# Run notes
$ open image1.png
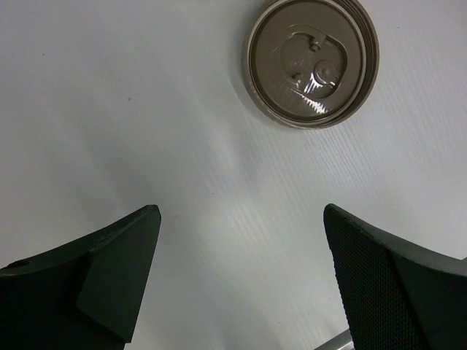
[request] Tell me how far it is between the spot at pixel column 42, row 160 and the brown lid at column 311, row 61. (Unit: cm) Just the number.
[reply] 23.7
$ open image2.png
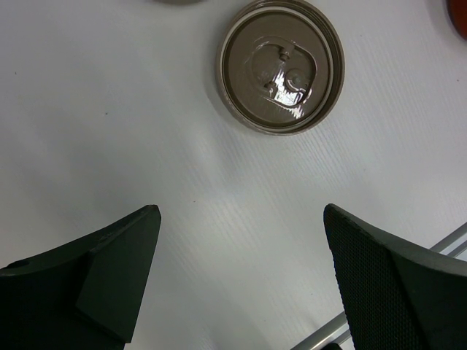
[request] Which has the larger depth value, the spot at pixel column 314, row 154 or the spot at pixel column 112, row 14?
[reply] spot at pixel column 314, row 154
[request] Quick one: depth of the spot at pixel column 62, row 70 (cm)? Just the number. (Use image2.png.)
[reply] 22.2
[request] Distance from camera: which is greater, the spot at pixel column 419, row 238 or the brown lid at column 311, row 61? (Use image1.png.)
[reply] spot at pixel column 419, row 238
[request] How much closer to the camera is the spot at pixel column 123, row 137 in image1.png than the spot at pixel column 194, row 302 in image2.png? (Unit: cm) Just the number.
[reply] 3.8
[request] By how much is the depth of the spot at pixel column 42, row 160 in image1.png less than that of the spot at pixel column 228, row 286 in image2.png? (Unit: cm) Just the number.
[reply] 5.2
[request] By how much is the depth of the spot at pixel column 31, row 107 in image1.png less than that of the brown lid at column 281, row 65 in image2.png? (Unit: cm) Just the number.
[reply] 3.6
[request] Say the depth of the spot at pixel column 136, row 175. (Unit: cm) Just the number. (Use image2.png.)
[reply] 24.4
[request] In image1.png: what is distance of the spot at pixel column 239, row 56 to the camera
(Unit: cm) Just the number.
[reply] 23.8
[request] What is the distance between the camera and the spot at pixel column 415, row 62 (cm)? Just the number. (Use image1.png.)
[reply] 26.3
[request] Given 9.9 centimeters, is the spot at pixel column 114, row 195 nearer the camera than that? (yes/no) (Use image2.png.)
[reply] no
